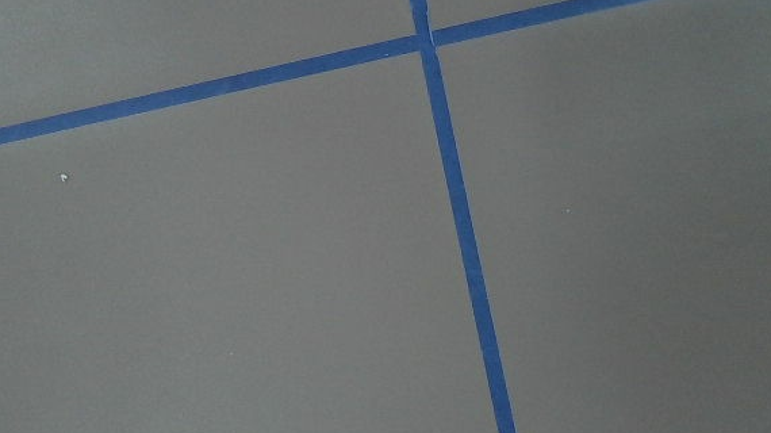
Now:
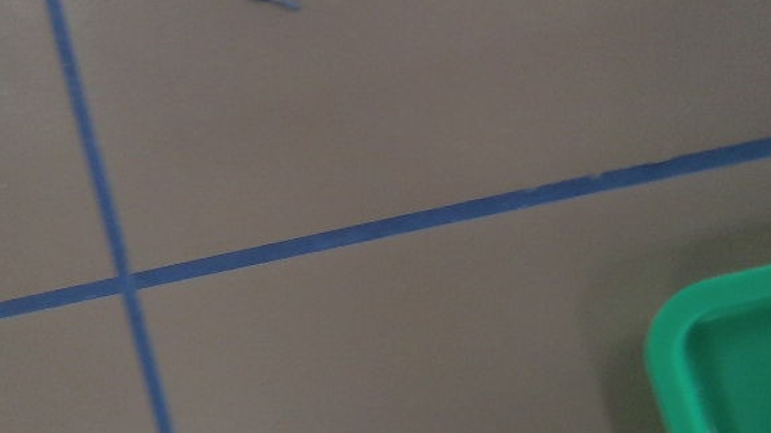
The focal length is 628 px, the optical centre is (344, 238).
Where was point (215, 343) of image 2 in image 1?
[518, 96]
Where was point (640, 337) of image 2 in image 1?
out of view
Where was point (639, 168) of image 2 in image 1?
out of view
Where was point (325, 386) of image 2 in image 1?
[629, 134]
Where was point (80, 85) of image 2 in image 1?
out of view
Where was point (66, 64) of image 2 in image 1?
out of view
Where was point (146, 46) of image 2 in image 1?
out of view
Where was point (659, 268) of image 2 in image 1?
out of view
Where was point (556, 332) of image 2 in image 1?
out of view
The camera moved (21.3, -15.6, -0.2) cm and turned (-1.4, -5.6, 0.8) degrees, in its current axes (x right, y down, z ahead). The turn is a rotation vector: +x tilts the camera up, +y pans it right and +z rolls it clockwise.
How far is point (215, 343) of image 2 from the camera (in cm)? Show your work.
In image 1: (518, 96)
Lens distortion: small
With the camera's turn undone = (518, 96) rotated by (1.4, 5.6, -0.8) degrees = (585, 72)
Disparity in x = 585 − 215 = 370 px
Pixels from centre = 585 − 344 = 241 px
Depth = (focal length × move right − pixels from centre × move ahead) ÷ disparity = (628 × 21.3 − 241 × (-0.2)) ÷ 370 = (13376.4 − (-48.2)) ÷ 370 = 13424.6 ÷ 370 = 36.3 cm
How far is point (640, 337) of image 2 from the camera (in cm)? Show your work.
In image 1: out of view, so can't triangulate
Depth ≈ 32.1 cm
